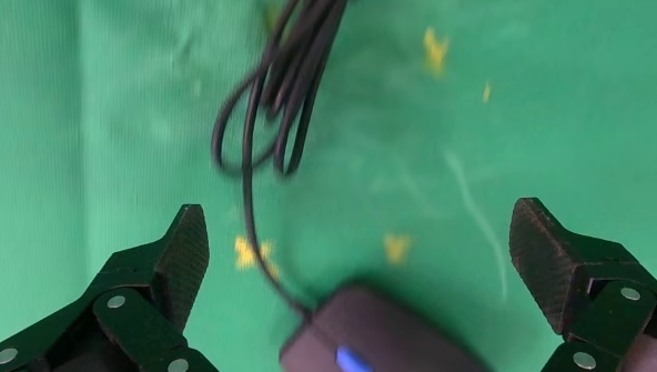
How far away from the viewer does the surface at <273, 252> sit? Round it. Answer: That's 0.18 m.
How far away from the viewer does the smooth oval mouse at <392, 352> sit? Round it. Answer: That's 0.19 m.
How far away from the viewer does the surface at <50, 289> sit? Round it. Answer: That's 0.17 m.
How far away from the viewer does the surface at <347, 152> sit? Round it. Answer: That's 0.17 m.
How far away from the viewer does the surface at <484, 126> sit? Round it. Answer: That's 0.18 m.
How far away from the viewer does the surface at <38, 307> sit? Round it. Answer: That's 0.17 m.
